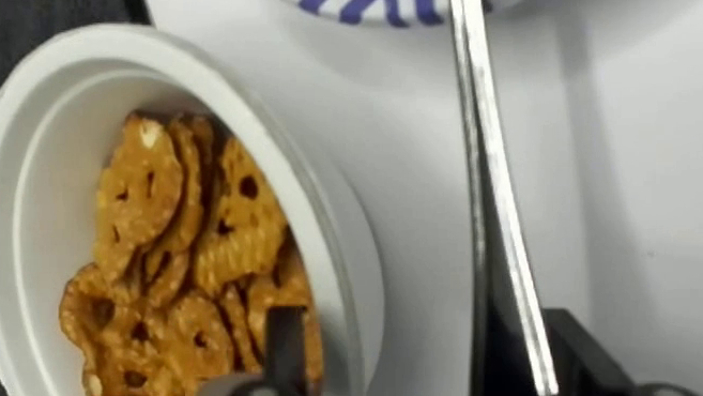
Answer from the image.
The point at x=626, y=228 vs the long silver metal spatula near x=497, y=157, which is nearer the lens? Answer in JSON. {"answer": "long silver metal spatula near x=497, y=157"}
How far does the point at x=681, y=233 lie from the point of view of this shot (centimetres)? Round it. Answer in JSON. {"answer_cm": 18}
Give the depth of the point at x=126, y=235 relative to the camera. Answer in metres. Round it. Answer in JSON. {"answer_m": 0.23}
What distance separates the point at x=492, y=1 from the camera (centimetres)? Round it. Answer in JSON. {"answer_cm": 16}
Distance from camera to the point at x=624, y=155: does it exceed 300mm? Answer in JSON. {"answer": false}
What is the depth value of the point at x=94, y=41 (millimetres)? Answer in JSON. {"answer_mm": 199}
